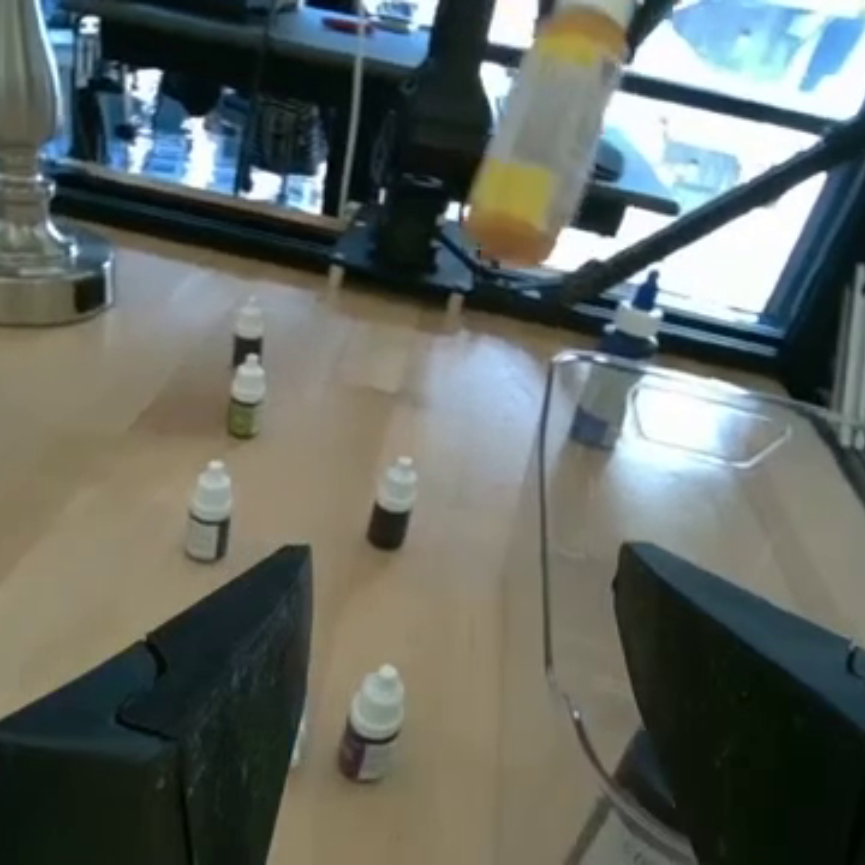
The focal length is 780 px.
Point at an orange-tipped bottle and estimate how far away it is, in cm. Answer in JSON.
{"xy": [539, 159], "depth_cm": 26.2}
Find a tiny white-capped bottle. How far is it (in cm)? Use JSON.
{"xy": [207, 532], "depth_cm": 34.7}
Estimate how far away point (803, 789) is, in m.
0.064
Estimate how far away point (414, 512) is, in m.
0.421
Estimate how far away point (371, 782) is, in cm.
27.6
